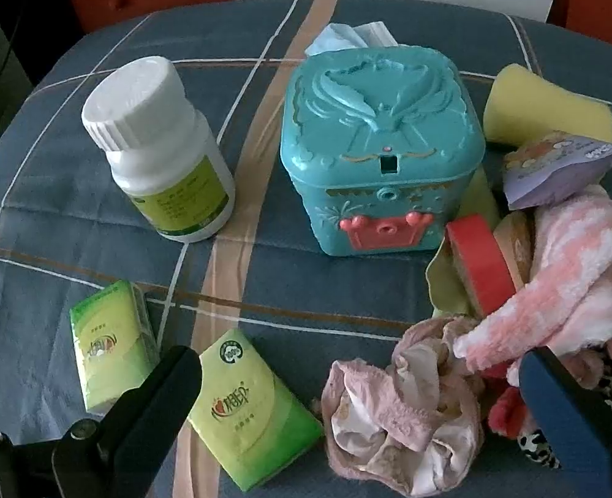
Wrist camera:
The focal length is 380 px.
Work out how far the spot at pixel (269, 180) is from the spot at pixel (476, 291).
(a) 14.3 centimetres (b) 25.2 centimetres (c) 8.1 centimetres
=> a
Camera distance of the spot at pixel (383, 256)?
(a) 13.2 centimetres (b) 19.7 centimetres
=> b
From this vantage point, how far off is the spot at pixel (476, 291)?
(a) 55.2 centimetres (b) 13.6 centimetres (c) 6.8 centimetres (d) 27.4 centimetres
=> b
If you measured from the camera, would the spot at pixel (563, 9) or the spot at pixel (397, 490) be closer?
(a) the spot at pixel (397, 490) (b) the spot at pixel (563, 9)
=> a
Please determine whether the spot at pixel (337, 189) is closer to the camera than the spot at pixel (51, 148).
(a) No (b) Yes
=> b
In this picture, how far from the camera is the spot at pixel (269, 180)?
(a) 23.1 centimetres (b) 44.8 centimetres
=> a
